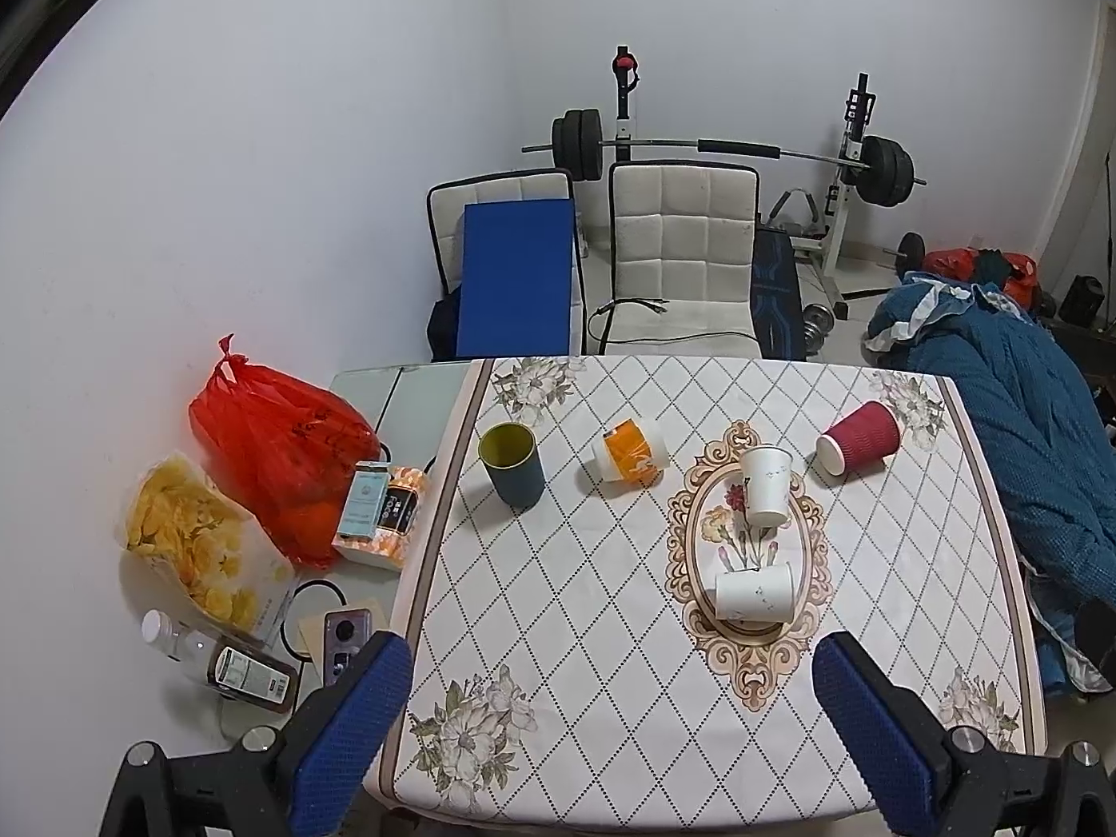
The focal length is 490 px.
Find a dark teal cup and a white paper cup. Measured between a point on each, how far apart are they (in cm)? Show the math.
Dark teal cup: pixel (510, 455), depth ≈ 61.2 cm
White paper cup: pixel (767, 465), depth ≈ 59.6 cm
Difference across the image ≈ 32.5 cm
Depth difference = 61.2 - 59.6 = 1.6 cm
Straight-line distance = sqrt(difference across the image^2 + depth difference^2) = sqrt(32.5^2 + 1.6^2) = 32.5 cm
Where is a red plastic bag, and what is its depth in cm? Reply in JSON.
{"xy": [284, 444], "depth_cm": 54.3}
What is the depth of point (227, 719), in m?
0.49
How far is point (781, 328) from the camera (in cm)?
169.9
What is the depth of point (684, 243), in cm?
122.5
